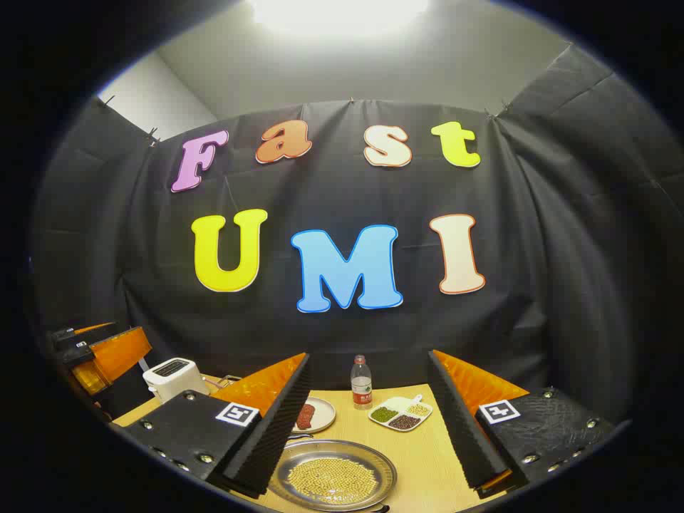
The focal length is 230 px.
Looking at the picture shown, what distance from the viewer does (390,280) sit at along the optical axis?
685 mm

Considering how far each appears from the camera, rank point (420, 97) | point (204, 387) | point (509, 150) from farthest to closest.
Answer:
point (420, 97)
point (509, 150)
point (204, 387)

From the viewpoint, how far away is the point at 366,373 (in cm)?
56.7

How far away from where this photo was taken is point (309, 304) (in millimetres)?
699

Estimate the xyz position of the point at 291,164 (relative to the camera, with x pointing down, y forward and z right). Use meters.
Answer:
(-0.354, 0.715, -0.181)

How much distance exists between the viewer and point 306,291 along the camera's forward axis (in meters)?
0.700

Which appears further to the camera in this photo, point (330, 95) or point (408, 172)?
point (330, 95)

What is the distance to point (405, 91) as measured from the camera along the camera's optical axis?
3.914ft

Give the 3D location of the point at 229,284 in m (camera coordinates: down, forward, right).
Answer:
(0.104, 0.703, -0.381)

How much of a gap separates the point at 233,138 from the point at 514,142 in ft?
3.891

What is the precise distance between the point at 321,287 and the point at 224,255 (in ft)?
1.187

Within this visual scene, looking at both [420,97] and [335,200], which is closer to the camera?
[335,200]

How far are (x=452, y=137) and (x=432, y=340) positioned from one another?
2.791 ft

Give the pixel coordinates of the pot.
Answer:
(333, 475)

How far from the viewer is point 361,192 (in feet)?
2.307

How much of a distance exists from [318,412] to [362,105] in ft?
4.079

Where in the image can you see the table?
(422,456)

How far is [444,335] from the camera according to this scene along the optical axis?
653mm

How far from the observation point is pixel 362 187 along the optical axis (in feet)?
2.308
